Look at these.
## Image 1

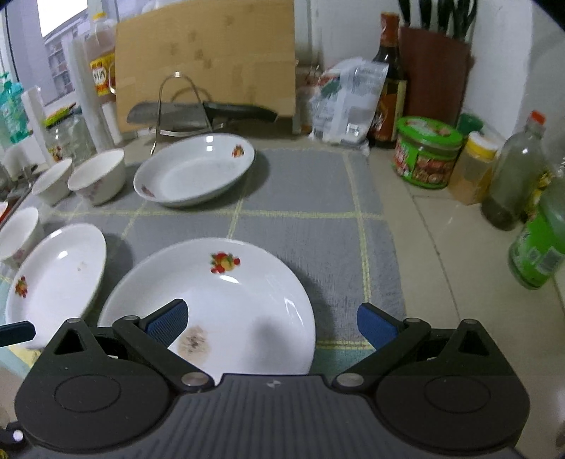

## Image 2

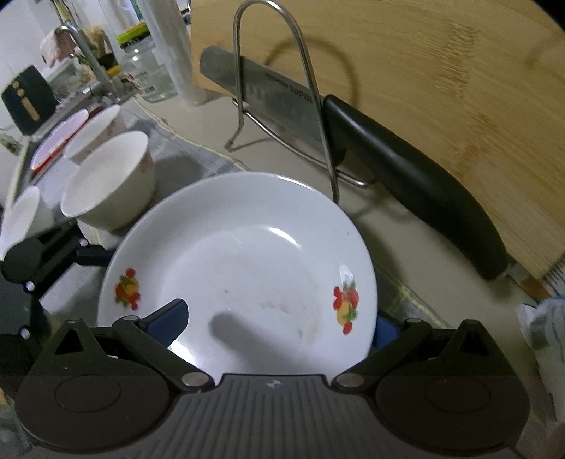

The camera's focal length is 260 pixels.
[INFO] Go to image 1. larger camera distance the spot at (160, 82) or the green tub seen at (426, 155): the spot at (160, 82)
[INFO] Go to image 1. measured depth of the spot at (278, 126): 19.1 inches
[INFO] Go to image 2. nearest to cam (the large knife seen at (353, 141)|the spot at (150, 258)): the large knife seen at (353, 141)
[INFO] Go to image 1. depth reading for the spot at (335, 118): 15.2 inches
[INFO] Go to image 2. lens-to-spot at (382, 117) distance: 4.9 inches
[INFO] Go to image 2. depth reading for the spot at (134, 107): 15.7 inches
